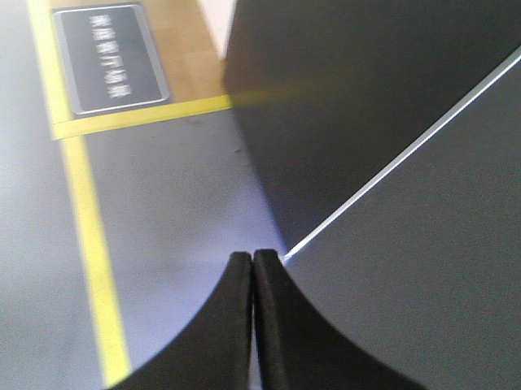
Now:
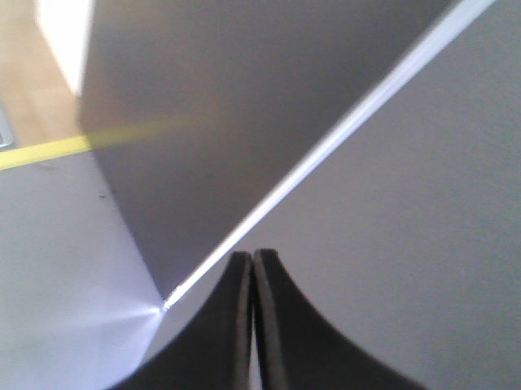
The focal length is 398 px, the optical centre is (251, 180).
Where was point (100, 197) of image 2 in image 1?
[236, 150]
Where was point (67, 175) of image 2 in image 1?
[210, 129]
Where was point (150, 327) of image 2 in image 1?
hidden
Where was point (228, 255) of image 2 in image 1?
[356, 207]
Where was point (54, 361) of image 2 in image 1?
[191, 286]
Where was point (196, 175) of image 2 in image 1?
[332, 127]
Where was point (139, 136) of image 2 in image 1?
[279, 91]
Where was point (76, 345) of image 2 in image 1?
[209, 276]
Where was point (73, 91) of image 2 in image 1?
[220, 54]
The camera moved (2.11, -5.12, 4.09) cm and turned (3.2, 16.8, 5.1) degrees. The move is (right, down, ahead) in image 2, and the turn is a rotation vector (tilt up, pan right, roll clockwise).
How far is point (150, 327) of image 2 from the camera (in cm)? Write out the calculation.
In image 1: hidden, so can't triangulate
Depth by eye ≈ 106.5 cm
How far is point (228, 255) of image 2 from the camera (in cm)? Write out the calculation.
In image 1: (356, 207)
Lens distortion: small
With the camera's turn undone = (356, 207) rotated by (-3.2, -16.8, -5.1) degrees = (240, 224)
Parallax in y = 224 - 255 = -31 px
Pixels from centre = 224 - 180 = 44 px
Depth = (focal length · move down - pixels from centre · move ahead) / parallax = (398 · (-5.12) - 44 · 4.09) / (-31) = (-2037.76 - 179.96) / (-31) = -2217.72 / (-31) = 71.5 cm
